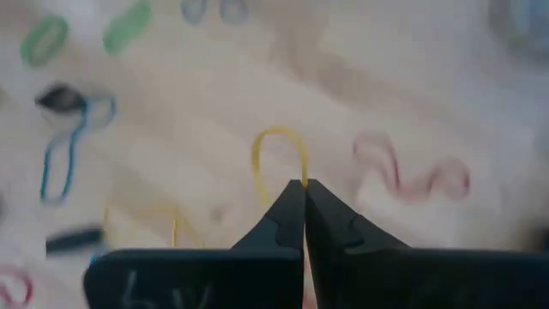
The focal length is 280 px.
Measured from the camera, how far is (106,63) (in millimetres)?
355

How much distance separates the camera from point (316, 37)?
13.37 inches

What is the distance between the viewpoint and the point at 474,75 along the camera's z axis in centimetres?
31.4

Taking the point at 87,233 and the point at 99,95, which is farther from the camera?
the point at 99,95

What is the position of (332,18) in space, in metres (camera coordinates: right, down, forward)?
(0.075, -0.165, 0.343)

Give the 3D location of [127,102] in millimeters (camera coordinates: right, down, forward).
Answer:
(-179, -61, 341)

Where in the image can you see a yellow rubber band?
[280, 160]

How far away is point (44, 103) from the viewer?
0.349m

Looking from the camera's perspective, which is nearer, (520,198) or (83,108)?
(520,198)

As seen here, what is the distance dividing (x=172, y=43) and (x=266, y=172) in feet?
0.675

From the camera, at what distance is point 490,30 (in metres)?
0.322

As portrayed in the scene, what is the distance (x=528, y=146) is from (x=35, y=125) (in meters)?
0.571

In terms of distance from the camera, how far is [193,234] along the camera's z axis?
301 mm

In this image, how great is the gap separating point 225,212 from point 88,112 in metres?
0.213

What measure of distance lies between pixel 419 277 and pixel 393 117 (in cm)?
30.3

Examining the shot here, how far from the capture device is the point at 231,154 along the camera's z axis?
31.7cm

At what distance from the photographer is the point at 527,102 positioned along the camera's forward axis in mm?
303
